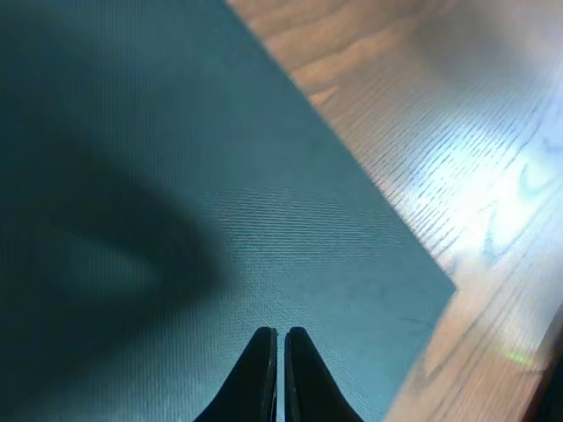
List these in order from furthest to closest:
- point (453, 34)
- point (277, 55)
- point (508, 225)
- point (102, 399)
point (508, 225), point (453, 34), point (277, 55), point (102, 399)

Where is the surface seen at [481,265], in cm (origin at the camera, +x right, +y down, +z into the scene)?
(18.3, 5.0, 34.8)

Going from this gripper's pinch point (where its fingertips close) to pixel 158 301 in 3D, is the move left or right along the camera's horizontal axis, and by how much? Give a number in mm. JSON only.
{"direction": "left", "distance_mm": 61}

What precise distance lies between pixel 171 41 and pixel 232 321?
157 millimetres

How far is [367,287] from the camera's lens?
10.76 inches

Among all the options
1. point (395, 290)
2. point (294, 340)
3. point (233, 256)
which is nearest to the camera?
point (294, 340)

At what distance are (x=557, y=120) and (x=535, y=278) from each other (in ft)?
0.625

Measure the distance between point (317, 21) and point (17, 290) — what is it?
0.235m

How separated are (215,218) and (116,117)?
7.2cm

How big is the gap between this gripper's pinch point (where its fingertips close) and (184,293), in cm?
11.7

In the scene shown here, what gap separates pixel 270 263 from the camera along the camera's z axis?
231 millimetres

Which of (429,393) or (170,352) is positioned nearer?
(170,352)

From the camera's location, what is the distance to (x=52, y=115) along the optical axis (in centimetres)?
17.1

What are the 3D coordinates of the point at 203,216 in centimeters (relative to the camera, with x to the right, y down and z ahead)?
(-4.3, 0.3, 20.9)

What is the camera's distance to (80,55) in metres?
0.179

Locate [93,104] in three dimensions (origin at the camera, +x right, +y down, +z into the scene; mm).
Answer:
(-90, -51, 181)

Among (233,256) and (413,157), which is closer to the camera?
(233,256)

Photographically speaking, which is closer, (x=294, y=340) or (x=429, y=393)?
(x=294, y=340)

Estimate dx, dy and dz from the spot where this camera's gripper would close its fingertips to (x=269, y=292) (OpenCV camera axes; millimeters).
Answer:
(-6, 15, 134)

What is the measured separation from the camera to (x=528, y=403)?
1.254 feet

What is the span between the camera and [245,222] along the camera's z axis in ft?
0.734

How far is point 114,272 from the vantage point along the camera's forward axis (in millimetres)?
182

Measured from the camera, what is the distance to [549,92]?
435 millimetres

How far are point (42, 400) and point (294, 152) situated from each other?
18.4cm

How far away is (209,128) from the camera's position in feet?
0.699

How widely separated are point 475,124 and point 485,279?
0.471ft

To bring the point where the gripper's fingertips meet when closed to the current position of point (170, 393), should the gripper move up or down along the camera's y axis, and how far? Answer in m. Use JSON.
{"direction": "down", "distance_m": 0.060}
